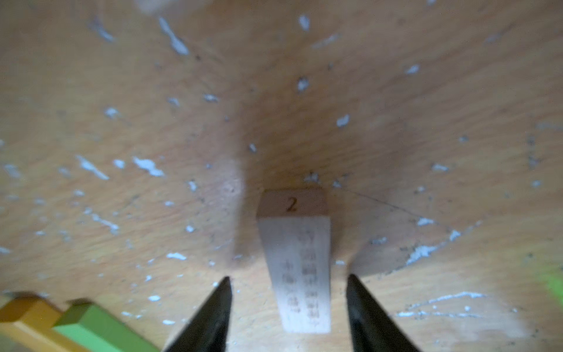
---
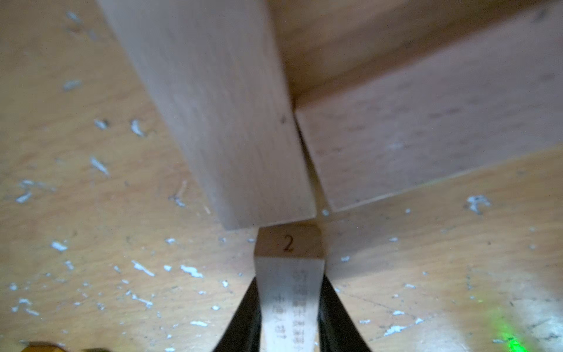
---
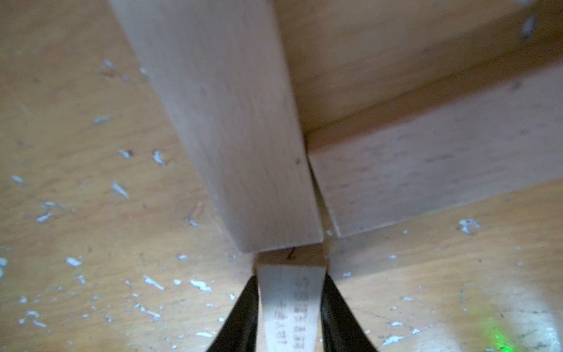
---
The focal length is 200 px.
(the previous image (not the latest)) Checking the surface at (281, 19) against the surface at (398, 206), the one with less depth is the surface at (281, 19).
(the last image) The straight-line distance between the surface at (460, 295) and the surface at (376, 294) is 0.040 m.
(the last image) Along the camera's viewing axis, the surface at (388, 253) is 0.084 m out.
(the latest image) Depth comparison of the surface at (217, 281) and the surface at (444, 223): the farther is the surface at (217, 281).
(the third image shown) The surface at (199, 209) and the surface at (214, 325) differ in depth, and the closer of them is the surface at (199, 209).
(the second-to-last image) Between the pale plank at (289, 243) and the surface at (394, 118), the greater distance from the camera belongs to the pale plank at (289, 243).
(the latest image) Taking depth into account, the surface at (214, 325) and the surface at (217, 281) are 0.040 m apart.
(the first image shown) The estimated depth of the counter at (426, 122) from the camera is 0.059 m.
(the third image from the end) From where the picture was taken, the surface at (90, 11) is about 0.052 m away.
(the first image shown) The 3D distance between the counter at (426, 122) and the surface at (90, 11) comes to 0.098 m.
